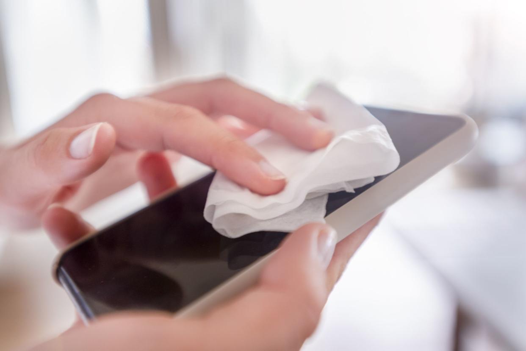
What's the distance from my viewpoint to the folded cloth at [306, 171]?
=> 198 mm
